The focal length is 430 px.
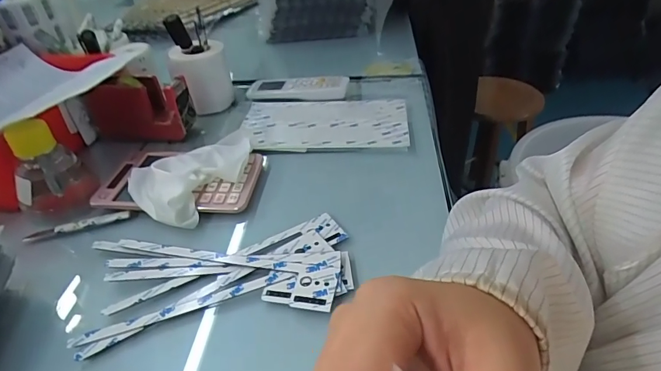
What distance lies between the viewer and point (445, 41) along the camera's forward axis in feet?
3.411

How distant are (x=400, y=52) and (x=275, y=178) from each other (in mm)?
766

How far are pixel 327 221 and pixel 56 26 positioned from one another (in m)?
0.616

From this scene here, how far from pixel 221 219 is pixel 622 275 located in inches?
14.18

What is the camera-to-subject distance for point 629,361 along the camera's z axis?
0.840 feet

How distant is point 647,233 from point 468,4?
2.896ft

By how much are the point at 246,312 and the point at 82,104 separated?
0.416 metres

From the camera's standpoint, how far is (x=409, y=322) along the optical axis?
146 millimetres

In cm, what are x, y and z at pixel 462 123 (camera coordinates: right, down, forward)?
(39.7, -18.5, 127.5)

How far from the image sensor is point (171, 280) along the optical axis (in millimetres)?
391

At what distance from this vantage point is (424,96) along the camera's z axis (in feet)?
2.098

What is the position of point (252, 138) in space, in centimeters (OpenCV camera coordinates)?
(-10.3, -6.2, 56.4)

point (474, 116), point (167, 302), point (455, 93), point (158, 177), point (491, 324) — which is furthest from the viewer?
point (474, 116)

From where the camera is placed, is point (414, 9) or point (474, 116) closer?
point (414, 9)

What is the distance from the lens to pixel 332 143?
55.0 cm

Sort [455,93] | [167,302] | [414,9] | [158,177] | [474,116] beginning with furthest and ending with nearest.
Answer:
[474,116] > [455,93] > [414,9] > [158,177] > [167,302]

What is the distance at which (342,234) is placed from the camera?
0.421m

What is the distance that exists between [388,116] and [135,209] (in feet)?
1.132

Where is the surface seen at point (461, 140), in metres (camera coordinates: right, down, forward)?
(0.407, -0.139, 1.321)

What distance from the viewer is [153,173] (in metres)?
0.470

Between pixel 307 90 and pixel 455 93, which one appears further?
pixel 455 93

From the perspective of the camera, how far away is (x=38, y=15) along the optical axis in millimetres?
679

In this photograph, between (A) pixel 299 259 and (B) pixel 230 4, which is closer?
(A) pixel 299 259
